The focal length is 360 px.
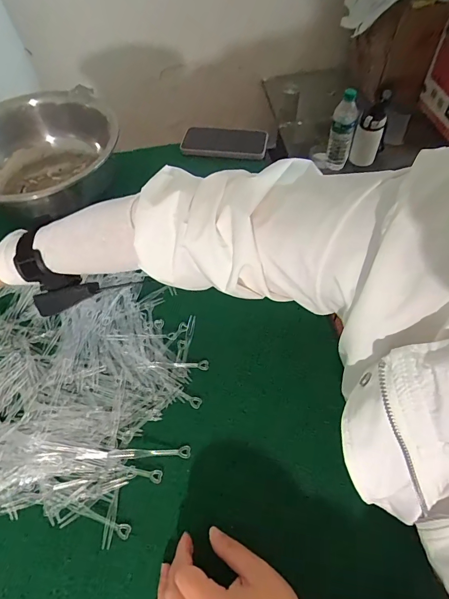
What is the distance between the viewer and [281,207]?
0.27 metres

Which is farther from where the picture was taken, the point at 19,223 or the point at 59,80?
the point at 59,80

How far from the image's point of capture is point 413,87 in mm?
1115

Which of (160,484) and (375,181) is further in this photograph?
(160,484)

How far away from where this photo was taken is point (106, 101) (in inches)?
56.54

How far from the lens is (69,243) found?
374 mm

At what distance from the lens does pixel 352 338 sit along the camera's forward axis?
258 mm

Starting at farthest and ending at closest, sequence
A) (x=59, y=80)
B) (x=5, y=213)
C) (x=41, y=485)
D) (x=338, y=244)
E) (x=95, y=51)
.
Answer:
1. (x=59, y=80)
2. (x=95, y=51)
3. (x=5, y=213)
4. (x=41, y=485)
5. (x=338, y=244)

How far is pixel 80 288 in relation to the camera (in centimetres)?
43.2

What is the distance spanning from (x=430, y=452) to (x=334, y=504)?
17.2cm

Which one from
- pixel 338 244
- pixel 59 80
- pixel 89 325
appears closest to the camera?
pixel 338 244

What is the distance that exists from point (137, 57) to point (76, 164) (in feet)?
2.35

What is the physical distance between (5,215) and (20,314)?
0.562ft

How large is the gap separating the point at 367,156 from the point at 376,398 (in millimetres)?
1031

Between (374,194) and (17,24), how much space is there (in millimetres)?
1481

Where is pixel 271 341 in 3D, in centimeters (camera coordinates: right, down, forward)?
(5.6, 5.0, 43.3)

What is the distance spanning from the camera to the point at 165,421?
0.42m

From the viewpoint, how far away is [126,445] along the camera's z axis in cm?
39.9

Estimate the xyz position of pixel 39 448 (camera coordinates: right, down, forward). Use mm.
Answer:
(-197, 159, 387)

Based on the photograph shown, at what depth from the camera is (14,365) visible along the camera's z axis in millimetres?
460

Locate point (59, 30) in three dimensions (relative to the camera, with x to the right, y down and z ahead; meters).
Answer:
(-0.533, -0.872, 1.179)

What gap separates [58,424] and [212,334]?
20.2 cm

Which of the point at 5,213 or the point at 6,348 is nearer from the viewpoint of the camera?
the point at 6,348
